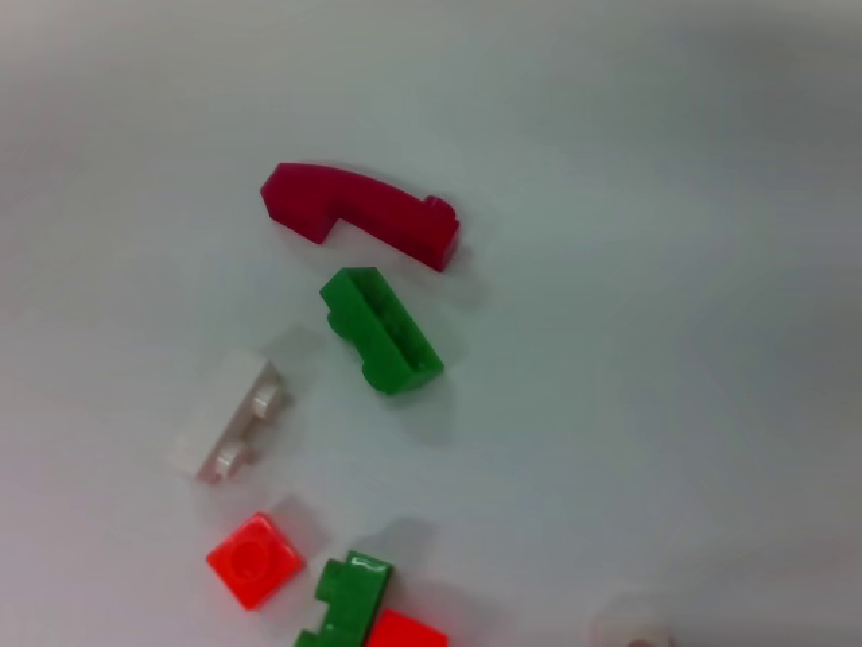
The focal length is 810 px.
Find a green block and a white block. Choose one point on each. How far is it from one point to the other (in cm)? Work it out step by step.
Green block: pixel (383, 332), depth: about 19.2 cm
White block: pixel (230, 419), depth: about 18.6 cm
Offset in the image plane: about 4.0 cm
Depth offset = 19.2 - 18.6 = 0.6 cm
Total distance = sqrt(offset in the image plane^2 + depth offset^2) = sqrt(4.0^2 + 0.6^2) = 4.0 cm
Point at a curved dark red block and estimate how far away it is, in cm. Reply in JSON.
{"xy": [360, 216], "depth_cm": 20.7}
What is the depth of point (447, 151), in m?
0.223
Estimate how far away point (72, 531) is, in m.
0.193
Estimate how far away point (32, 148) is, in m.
0.221
